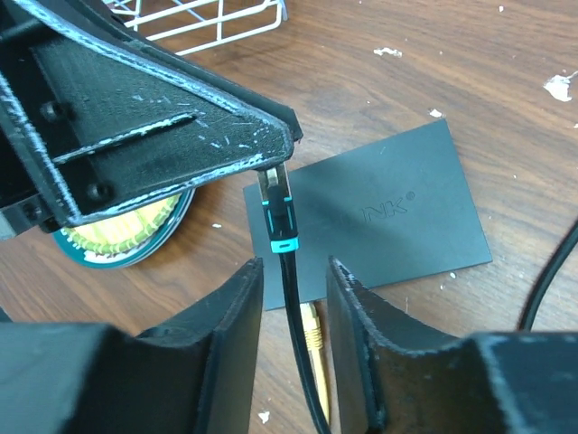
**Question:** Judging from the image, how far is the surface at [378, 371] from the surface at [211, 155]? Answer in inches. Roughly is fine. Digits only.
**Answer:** 4

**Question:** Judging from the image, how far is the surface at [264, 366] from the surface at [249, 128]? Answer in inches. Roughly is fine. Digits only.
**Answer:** 9

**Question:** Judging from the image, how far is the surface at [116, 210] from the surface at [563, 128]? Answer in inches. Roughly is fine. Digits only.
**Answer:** 11

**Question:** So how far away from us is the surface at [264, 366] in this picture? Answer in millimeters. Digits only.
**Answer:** 285

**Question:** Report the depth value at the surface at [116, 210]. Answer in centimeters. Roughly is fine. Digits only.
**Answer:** 12

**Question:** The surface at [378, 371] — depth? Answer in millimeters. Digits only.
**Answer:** 50

